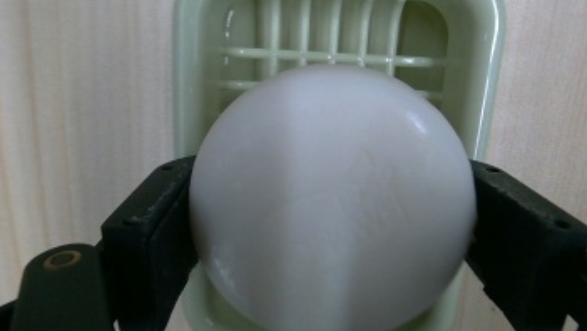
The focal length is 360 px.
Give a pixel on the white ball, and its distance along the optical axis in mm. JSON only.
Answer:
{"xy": [331, 203], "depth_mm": 69}

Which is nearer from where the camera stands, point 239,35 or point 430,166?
point 430,166

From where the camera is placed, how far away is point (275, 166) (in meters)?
0.07

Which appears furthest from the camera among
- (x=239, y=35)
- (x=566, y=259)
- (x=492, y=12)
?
(x=239, y=35)

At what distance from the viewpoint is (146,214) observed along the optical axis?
67 millimetres

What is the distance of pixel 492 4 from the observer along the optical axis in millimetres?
90

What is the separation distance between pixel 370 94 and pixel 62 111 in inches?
4.71

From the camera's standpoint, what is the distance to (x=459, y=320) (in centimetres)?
15.1

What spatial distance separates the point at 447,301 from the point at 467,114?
57mm

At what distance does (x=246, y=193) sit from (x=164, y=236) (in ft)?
0.06

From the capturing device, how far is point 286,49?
0.372ft

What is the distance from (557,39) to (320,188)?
0.11 m

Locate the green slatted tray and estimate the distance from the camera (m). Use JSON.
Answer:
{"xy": [189, 82], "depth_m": 0.099}

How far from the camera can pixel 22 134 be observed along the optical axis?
13.6 cm

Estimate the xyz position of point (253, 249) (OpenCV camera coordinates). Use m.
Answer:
(-0.008, 0.017, 0.073)

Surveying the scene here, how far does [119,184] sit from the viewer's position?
5.51 inches

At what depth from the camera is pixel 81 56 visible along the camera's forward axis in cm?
12.8

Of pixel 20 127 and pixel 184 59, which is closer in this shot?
pixel 184 59

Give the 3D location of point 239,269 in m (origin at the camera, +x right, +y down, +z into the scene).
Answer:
(-0.011, 0.021, 0.075)
